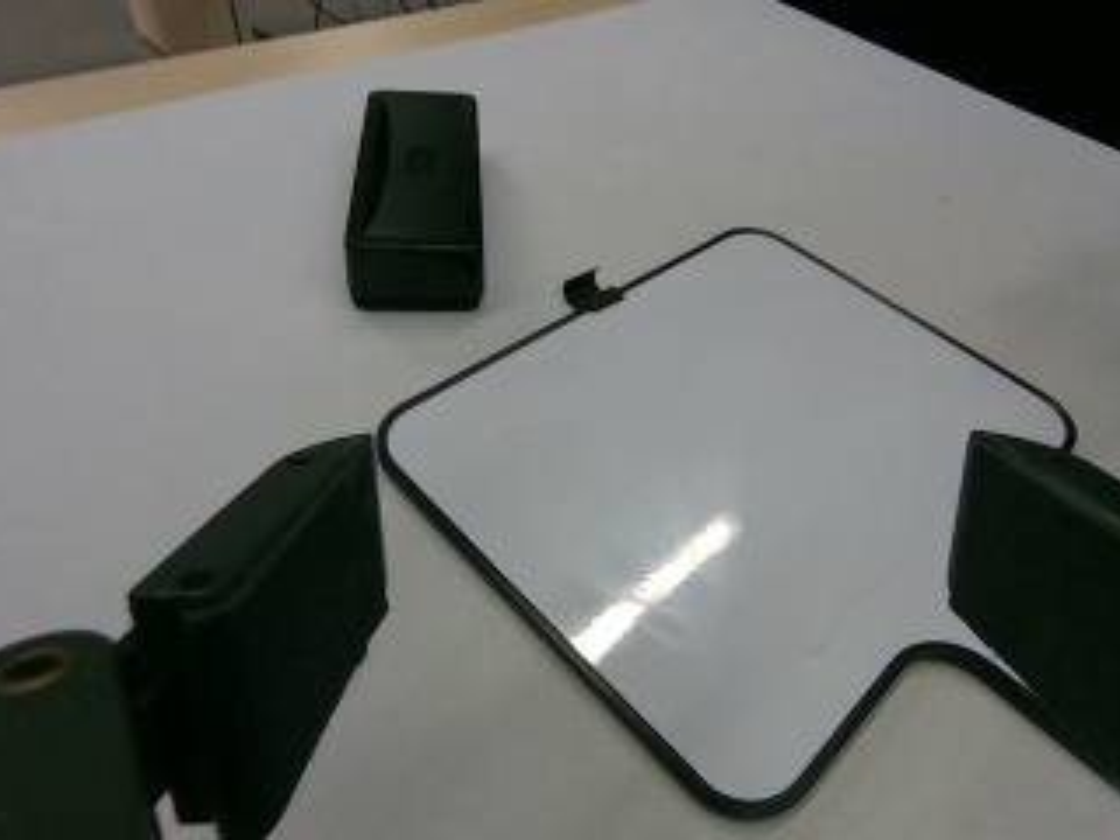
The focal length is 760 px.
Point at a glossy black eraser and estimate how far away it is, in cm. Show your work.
Pixel: (414, 232)
Edge pixels: (351, 201), (481, 201)
Size in the image = 481 - 351 = 130 px
True size ~ 4.8 cm
Depth = focal length * true size / size in the image = 760 * 4.8 / 130 = 28.1 cm
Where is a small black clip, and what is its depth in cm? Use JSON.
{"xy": [589, 299], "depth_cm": 29.6}
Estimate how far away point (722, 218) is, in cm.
35.7
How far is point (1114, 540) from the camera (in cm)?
7.2
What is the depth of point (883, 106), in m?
0.479
